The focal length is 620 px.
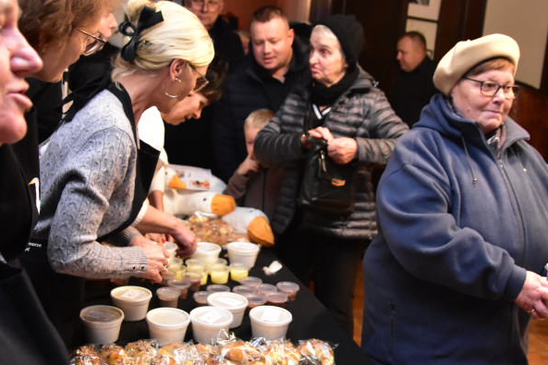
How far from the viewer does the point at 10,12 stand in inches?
29.2

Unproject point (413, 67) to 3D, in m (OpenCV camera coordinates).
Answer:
(1.20, -0.98, 5.39)

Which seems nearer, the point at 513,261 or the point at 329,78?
the point at 513,261

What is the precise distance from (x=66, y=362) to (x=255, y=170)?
2.37 metres

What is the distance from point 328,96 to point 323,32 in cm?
29

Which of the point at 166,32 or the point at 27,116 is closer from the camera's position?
the point at 27,116

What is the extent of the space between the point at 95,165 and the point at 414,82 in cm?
423

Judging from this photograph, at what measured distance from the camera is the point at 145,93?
1791 millimetres

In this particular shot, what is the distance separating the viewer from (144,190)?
188cm

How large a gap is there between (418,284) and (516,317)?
0.31 meters

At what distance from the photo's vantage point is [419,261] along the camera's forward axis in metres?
1.81

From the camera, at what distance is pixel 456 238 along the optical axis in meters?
1.74

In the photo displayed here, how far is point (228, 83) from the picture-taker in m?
3.56

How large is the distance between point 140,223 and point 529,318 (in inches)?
53.1

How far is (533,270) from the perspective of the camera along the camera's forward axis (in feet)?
6.31

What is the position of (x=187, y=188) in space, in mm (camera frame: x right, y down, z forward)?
(-427, 27, 3040)

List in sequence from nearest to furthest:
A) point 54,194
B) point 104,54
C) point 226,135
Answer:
1. point 54,194
2. point 104,54
3. point 226,135

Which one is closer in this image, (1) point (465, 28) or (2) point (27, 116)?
(2) point (27, 116)

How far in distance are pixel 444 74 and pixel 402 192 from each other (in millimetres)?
439

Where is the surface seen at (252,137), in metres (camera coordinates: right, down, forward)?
(-0.11, -0.24, 3.24)

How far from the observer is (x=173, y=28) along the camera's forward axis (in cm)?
178

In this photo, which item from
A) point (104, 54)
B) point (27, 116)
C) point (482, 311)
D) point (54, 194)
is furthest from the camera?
point (104, 54)

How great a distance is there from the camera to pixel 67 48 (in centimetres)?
143
